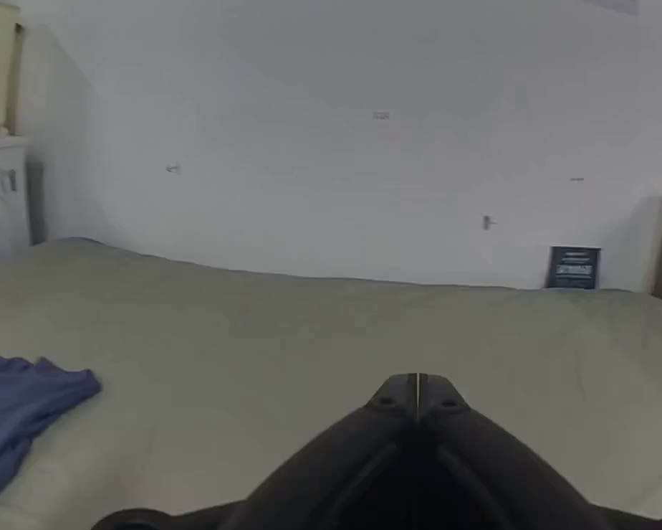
closest to cam between point (614,173) and point (112,144)? -> point (614,173)
closest to cam between point (241,495) and point (331,198)? -> point (241,495)
closest to cam between point (137,183) and point (578,122)? -> point (578,122)
Give the 3D distance separating point (137,183) and point (578,122). Give it in m. -> 1.412
